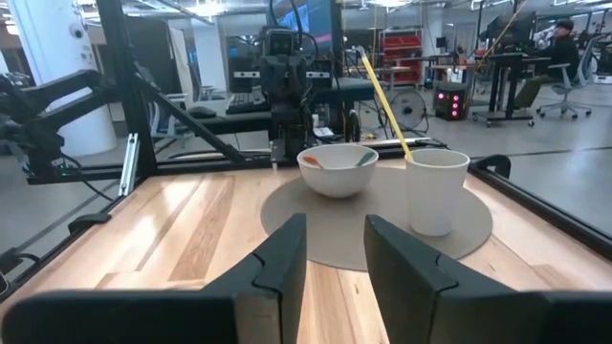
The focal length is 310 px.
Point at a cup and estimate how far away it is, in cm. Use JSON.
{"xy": [436, 168], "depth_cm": 39.3}
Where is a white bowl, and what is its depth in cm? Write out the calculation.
Position in the image: (340, 180)
Endpoints: (301, 172), (374, 169)
Size in pixels = √((374 - 301)² + (172 - 169)²) = 73 px
True size ≈ 12.9 cm
Distance = focal length × true size / size in pixels = 310 × 12.9 / 73 = 54.8 cm
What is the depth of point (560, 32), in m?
4.628
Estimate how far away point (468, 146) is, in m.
4.060
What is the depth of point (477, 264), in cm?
38.2
